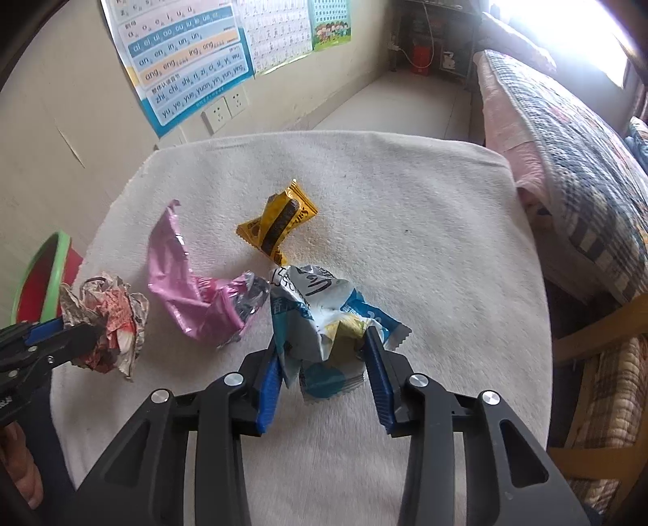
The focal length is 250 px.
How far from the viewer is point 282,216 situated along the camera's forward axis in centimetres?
16.7

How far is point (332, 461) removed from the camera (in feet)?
0.416

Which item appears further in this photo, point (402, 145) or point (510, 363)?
point (402, 145)

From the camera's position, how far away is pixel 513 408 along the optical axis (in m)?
0.125

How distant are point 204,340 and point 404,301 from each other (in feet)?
0.466

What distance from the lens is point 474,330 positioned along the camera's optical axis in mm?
158

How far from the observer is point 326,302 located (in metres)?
0.116

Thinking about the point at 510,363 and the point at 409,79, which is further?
the point at 409,79

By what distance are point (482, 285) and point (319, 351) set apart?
154 millimetres

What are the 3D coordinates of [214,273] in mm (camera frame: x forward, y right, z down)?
(197, -94, 0)

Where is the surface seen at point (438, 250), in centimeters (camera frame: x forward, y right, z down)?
(19.1, 9.4, -1.9)

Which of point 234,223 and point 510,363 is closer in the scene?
point 510,363

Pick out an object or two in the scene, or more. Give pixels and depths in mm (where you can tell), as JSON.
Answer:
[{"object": "pink wrapper", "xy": [182, 291], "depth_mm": 161}, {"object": "wooden chair", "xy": [587, 344]}, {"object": "yellow wrapper", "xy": [279, 227], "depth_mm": 166}]

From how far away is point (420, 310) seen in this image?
0.169m

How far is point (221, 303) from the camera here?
0.143 m

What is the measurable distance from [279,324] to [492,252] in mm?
194

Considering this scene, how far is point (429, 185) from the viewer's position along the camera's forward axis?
0.734 feet

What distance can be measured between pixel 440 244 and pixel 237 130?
0.780 metres
